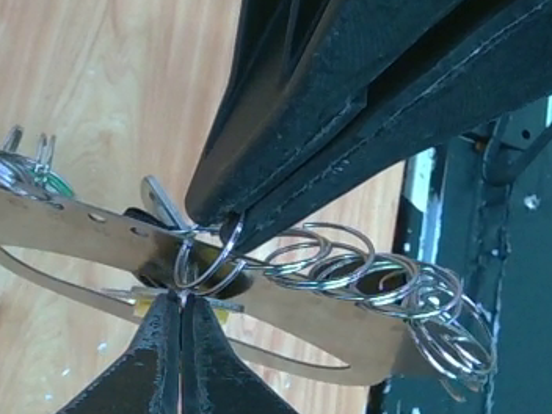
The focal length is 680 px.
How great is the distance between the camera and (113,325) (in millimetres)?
329

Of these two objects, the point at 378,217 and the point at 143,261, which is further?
the point at 378,217

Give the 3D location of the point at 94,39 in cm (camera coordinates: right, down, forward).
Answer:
(-9.7, -8.9, 35.5)

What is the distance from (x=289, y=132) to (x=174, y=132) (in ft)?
0.847

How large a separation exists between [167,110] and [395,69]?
0.272m

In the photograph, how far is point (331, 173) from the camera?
11.8 centimetres

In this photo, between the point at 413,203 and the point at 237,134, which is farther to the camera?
the point at 413,203

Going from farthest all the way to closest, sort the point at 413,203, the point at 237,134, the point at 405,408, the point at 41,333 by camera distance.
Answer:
the point at 413,203 > the point at 405,408 > the point at 41,333 > the point at 237,134

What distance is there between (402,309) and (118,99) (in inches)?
9.95

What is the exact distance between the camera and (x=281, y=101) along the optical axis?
0.112m

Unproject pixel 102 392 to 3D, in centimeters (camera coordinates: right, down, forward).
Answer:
(-2.4, 2.5, 8.9)

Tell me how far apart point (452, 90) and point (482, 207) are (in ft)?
1.109

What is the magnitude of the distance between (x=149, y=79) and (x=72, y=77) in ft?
0.135

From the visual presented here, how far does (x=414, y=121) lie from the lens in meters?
0.108

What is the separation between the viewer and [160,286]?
0.471 ft

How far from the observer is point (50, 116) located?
0.338 m

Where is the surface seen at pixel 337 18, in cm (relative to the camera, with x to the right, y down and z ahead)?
(0.8, -2.6, 9.5)

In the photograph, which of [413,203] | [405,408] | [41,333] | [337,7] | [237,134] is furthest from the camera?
[413,203]

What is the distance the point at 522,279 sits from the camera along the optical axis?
423mm

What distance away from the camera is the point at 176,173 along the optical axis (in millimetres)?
357

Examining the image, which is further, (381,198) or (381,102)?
(381,198)

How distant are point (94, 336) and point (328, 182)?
237 mm

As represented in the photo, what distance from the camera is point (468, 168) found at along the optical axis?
0.429 metres
